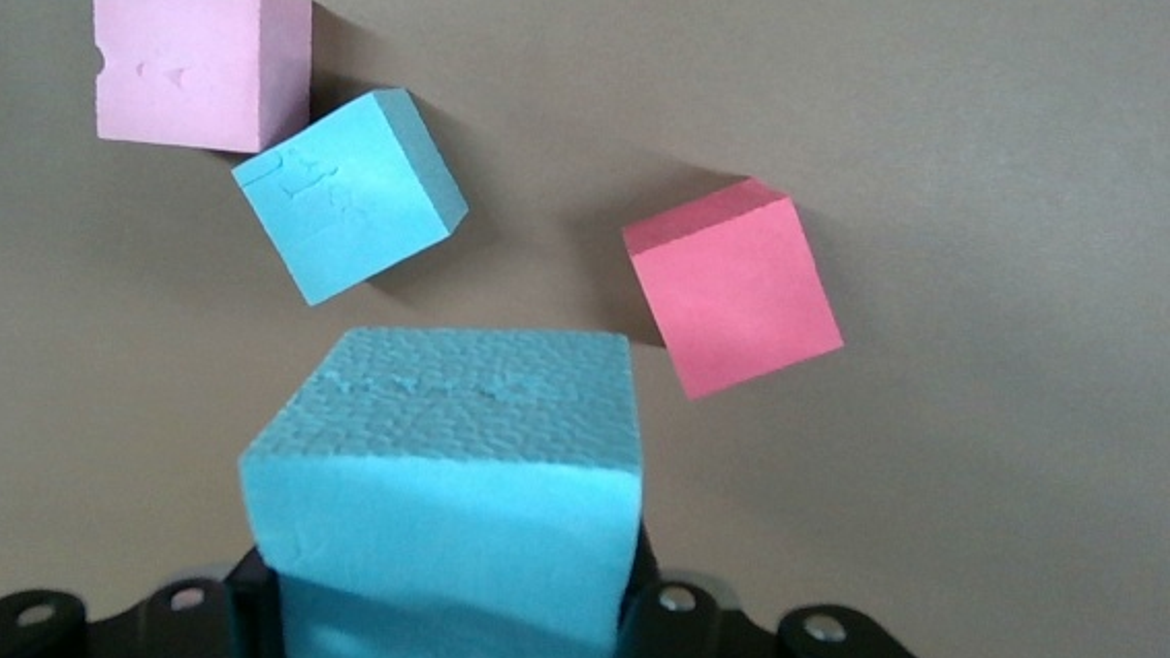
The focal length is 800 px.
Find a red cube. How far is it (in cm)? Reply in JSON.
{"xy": [733, 289], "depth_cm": 28.5}
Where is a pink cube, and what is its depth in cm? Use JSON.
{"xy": [192, 58], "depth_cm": 28.4}
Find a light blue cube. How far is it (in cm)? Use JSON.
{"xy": [446, 512], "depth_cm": 11.5}
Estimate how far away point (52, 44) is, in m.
0.35
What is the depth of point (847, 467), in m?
0.36
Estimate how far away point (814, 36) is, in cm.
32.1
